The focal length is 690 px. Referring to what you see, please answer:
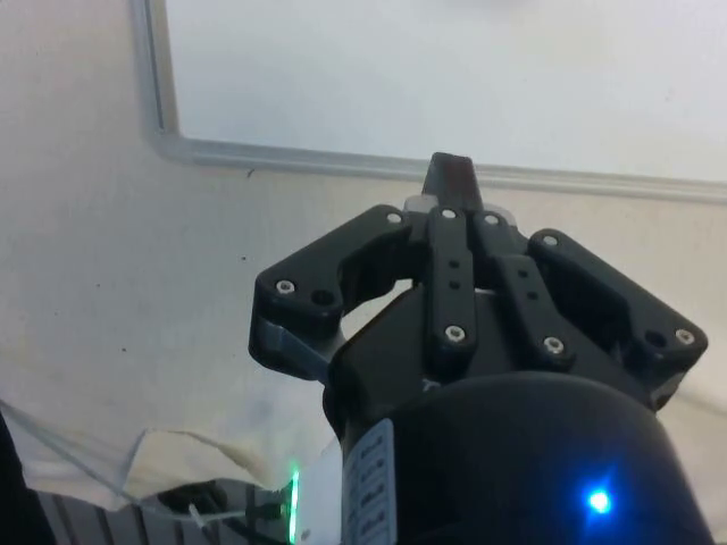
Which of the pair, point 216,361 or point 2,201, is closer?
point 2,201

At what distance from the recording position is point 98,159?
1.446 feet

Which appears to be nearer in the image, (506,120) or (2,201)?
(506,120)

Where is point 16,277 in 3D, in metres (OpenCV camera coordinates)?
(-0.256, -0.005, 0.510)

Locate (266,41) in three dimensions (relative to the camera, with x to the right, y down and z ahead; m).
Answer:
(-0.054, -0.133, 0.379)

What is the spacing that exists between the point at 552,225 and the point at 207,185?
0.762 ft

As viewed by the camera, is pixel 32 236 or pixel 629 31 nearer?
pixel 629 31

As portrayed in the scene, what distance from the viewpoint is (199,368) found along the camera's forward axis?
0.577m

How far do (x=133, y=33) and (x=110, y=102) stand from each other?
49 mm

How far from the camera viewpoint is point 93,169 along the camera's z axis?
1.464 feet

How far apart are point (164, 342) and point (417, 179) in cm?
25.4

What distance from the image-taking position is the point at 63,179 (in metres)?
0.452

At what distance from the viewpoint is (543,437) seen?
11.2cm

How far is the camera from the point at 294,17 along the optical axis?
37.1 cm

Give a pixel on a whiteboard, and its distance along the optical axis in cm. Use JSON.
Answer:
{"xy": [340, 68], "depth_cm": 39.0}

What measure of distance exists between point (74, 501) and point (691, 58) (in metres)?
0.692

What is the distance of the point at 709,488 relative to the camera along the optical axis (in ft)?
2.278

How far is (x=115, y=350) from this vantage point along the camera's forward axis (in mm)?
564
